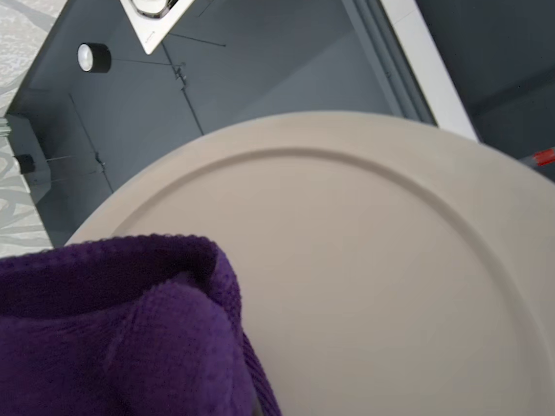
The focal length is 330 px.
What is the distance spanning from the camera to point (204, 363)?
0.065 m

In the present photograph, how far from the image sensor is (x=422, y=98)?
130.8 cm

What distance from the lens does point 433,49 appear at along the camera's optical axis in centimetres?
125.2

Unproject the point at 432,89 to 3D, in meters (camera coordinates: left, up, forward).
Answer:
(-0.521, 0.387, 1.283)

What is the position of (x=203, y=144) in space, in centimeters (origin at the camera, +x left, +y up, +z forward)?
(3.7, 2.9, 15.6)

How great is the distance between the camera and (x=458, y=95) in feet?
4.204

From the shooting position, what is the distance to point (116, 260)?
0.088 meters

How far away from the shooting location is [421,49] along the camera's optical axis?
1.266 m

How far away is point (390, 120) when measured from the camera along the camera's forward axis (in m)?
0.139

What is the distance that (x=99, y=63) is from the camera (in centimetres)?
201.6
